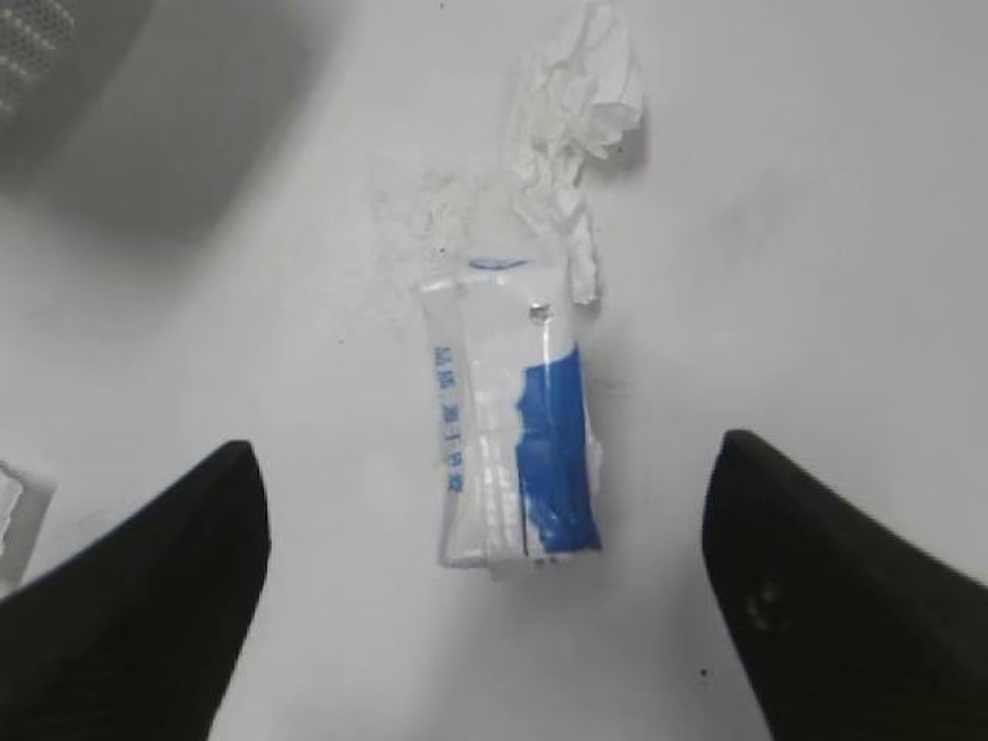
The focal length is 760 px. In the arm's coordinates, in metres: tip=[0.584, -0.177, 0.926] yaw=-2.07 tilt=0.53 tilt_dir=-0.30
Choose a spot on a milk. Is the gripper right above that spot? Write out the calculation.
Milk: pixel (510, 448)
Where the gripper would land: (506, 480)
Error right in the image ≈ 0.001 m
Error up in the image ≈ 0.006 m
Image right, in the arm's axes = (cos(yaw), sin(yaw)) = (cos(-2.07), sin(-2.07)) = (-0.479, -0.878)
Image up, in the arm's axes = (-sin(yaw), cos(yaw)) = (0.878, -0.479)
Move = error right · image right + error up · image up = 0.001 · (-0.479, -0.878) + 0.006 · (0.878, -0.479) = (0.005, -0.004) m
Goal = tip + move = (0.584, -0.177) + (0.005, -0.004) = (0.589, -0.181) m
Distance to move = √(0.005² + (-0.004)²) = 0.006 m
Lined up (within 0.02 m)? 0.006 < 0.02, so yes
